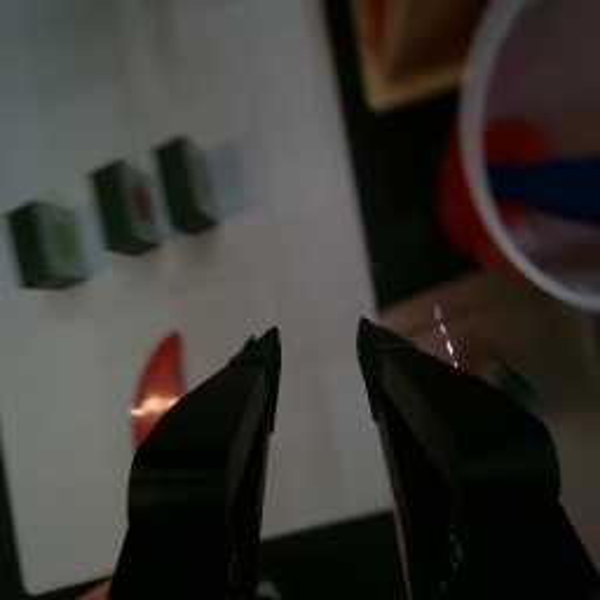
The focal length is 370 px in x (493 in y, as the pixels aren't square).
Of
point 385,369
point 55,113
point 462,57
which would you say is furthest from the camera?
point 55,113

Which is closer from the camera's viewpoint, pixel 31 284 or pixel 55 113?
pixel 31 284

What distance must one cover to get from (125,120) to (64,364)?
13.3cm

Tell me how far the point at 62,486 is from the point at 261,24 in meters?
0.273

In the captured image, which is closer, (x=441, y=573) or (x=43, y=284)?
(x=441, y=573)

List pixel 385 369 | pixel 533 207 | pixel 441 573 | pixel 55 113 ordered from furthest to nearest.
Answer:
1. pixel 55 113
2. pixel 533 207
3. pixel 385 369
4. pixel 441 573

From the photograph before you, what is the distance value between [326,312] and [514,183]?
0.381ft

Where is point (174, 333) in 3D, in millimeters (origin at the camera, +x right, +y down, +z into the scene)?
(-86, 17, 246)

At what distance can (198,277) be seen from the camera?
0.244m

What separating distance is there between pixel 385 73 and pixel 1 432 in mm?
319

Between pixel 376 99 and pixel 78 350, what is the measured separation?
9.30 inches

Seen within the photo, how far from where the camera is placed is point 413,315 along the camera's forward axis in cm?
22.0

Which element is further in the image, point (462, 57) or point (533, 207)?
point (462, 57)

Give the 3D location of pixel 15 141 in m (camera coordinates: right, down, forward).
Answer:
(-0.204, -0.084, 0.258)

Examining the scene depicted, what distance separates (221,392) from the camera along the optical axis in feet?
0.311

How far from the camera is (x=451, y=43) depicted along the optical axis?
0.666 feet

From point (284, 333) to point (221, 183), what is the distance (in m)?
0.085

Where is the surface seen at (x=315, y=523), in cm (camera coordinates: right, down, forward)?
(0.8, 10.8, 23.6)

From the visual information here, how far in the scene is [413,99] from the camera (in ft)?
0.761

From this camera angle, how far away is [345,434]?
23.5 cm

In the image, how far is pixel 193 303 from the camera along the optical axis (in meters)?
0.244

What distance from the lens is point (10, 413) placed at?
0.257 m

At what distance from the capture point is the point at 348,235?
23.5 centimetres
